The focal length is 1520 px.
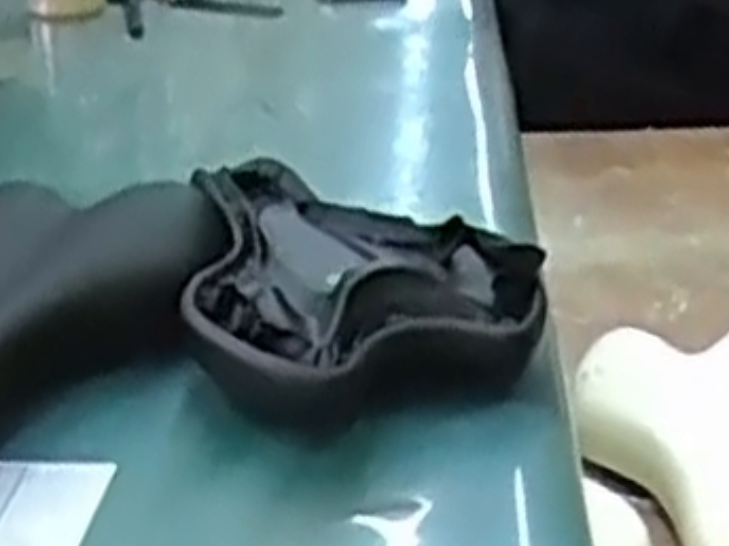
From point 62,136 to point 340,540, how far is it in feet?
2.824

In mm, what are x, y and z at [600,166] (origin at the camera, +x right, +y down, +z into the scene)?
(234, -106, 1492)

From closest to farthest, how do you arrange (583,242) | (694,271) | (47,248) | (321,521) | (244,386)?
(321,521), (244,386), (47,248), (694,271), (583,242)

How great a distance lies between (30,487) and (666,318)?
2.196 ft

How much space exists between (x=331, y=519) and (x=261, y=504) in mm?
31

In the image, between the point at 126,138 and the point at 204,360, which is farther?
the point at 126,138

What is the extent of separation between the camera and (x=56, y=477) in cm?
60.8

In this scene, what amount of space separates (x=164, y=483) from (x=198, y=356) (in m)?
0.076

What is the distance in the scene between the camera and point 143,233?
720 mm

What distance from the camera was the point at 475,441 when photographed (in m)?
0.605

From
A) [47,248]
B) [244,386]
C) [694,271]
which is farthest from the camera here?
[694,271]

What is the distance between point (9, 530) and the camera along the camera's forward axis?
0.572 metres

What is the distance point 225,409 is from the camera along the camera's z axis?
64.7 centimetres

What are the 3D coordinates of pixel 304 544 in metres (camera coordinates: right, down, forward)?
(-0.022, 0.100, 0.558)

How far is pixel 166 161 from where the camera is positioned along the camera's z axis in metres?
1.434

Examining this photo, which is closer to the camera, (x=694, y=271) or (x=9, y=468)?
(x=9, y=468)

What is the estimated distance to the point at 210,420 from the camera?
2.117 ft

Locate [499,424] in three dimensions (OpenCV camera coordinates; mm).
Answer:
(55, 62, 615)

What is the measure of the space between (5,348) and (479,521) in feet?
0.710

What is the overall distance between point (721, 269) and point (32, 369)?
0.705 metres

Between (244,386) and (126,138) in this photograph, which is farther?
(126,138)

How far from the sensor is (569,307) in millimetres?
1146

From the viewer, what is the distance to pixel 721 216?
4.522 feet
